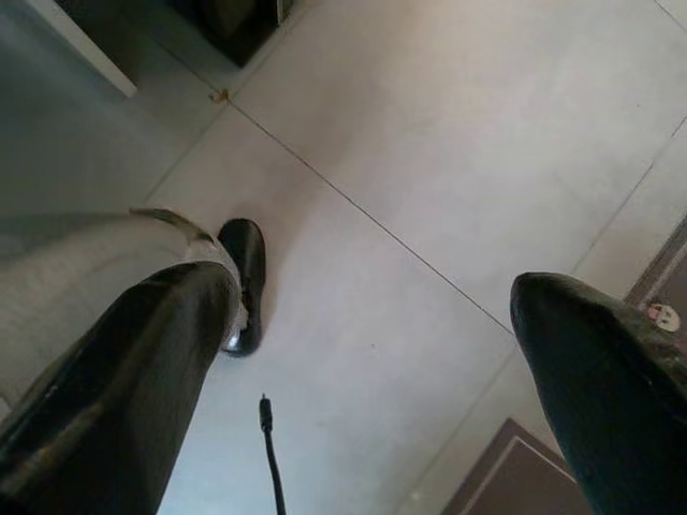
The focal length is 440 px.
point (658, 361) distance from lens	6.0 centimetres.
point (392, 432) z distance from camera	65.6 centimetres.
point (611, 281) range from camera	69.1 centimetres.
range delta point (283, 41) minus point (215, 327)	52.3 centimetres.
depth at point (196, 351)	8.6 centimetres.
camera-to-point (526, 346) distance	9.6 centimetres.
